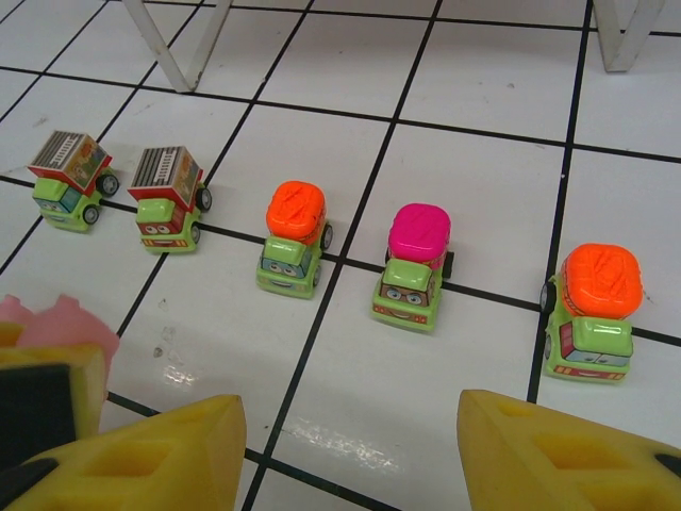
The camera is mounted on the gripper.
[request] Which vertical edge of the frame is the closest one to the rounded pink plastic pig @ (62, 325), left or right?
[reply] left
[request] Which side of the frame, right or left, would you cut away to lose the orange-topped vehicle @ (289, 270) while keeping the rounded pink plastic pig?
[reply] right
